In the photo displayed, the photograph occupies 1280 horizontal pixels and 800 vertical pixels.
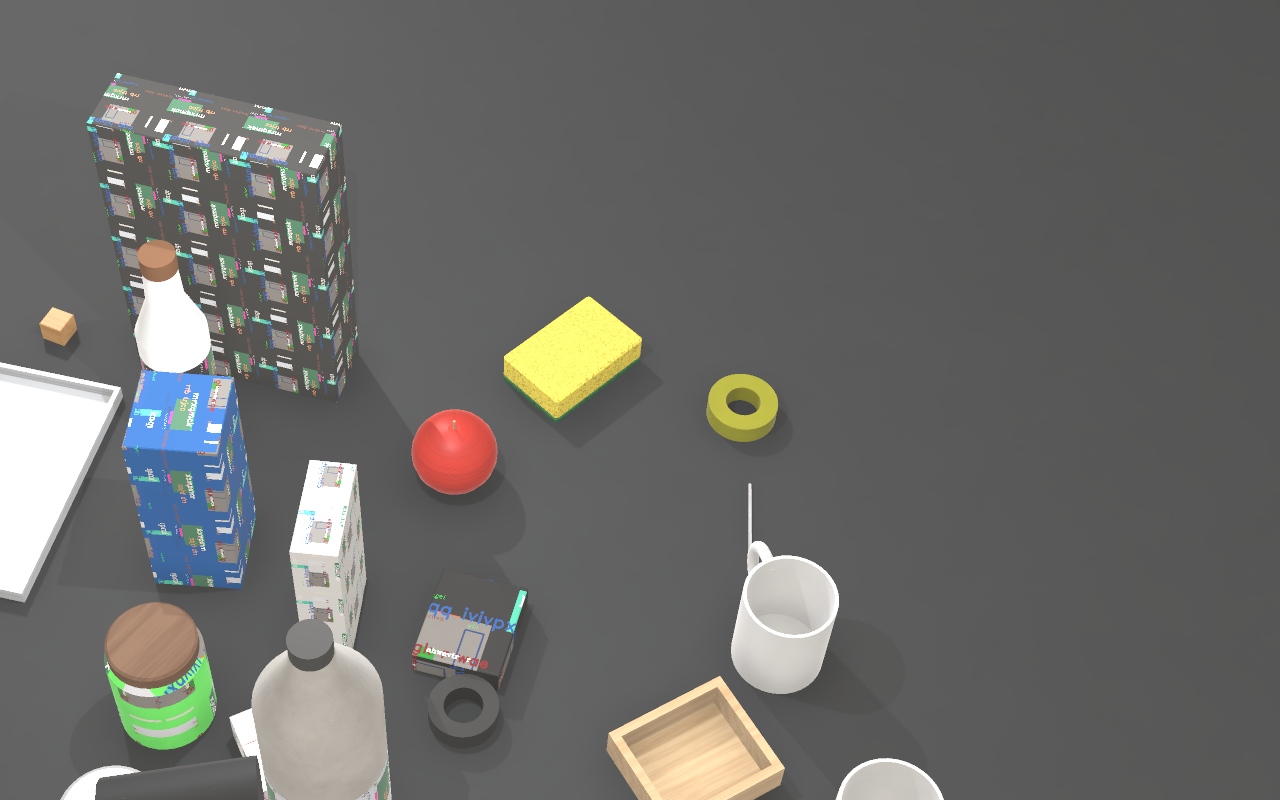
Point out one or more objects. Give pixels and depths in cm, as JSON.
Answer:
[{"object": "jar", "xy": [160, 675], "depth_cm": 141.5}, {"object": "cube", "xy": [58, 326], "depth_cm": 172.4}]

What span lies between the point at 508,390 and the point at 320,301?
214 mm

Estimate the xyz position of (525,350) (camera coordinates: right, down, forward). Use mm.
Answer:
(-105, -45, 1730)

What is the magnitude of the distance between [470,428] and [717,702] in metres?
0.317

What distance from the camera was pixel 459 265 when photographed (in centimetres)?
183.2

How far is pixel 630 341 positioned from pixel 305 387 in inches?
11.77

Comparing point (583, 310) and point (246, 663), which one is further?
point (583, 310)

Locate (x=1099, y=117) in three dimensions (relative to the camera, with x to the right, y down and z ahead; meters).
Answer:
(0.491, -0.302, 2.023)

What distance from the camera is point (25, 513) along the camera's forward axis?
5.321 feet

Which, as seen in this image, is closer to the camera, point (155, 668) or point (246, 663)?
point (155, 668)

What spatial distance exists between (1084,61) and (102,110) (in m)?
1.085

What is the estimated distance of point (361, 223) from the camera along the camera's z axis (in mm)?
1857

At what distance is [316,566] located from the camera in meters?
1.436

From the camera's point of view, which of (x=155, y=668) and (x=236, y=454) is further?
(x=236, y=454)

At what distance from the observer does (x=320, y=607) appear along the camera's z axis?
4.865 feet

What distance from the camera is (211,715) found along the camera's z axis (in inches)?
59.26

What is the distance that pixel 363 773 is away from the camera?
1.298 metres

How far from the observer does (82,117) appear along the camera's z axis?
1.919 metres
